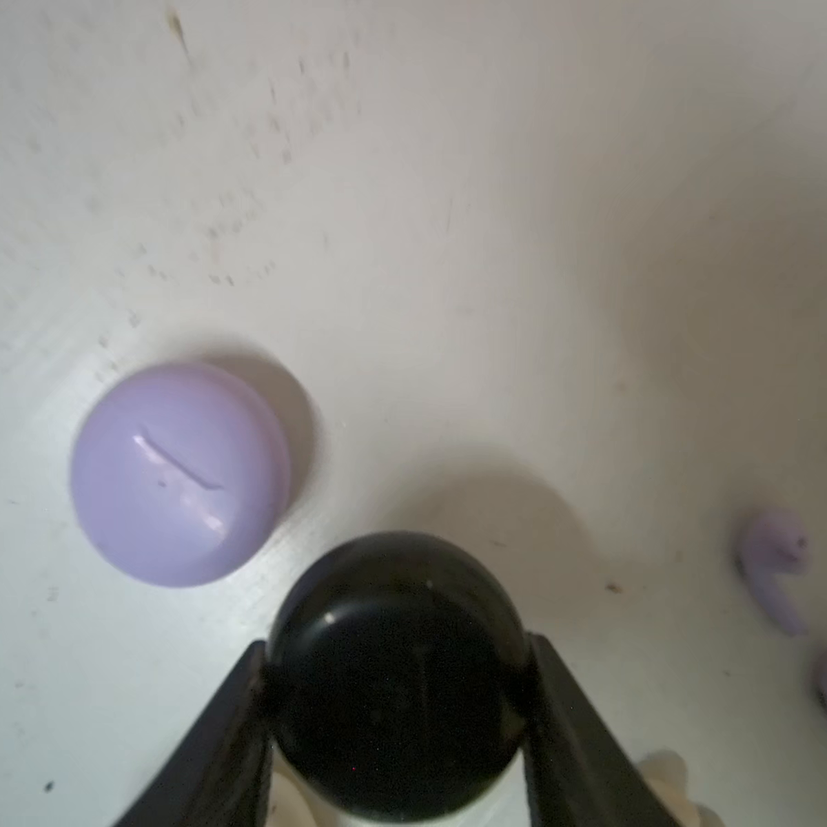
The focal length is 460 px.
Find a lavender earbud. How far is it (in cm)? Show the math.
Position in the image: (771, 549)
Opposite edges: (773, 509), (773, 620)
Span in the image = 620 - 509 = 111 px
Real span ~ 2.9 cm
Distance from the camera = focal length * real span / span in the image = 460 * 2.9 / 111 = 12.0 cm
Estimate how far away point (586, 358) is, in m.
0.122
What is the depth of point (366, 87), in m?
0.118
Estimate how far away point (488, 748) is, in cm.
7.8
